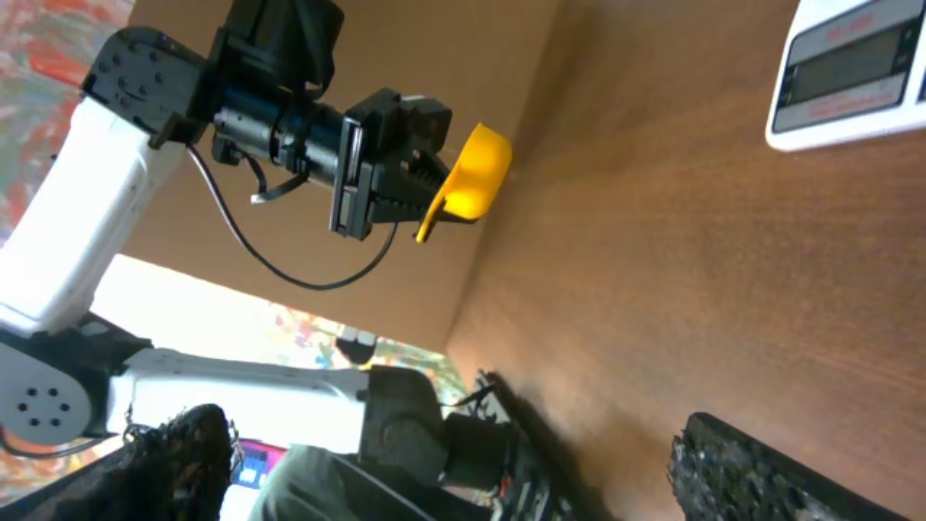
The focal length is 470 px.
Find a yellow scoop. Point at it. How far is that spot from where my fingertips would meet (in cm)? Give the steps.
Where the fingertips would meet: at (457, 432), depth ≈ 9.5 cm
Yellow scoop: at (468, 193), depth ≈ 31.2 cm
Ahead = object depth − fingertip depth = 31.2 − 9.5 = 21.7 cm
Right of the fingertips ≈ 0.6 cm
Down from the fingertips ≈ -7.9 cm
Total distance = √(ahead² + right² + down²) = √(21.7² + 0.6² + (-7.9)²) = 23.1 cm
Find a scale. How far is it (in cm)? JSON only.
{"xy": [850, 94], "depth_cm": 22.0}
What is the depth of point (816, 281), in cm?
22.4
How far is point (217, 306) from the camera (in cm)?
153.5
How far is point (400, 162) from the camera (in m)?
0.33
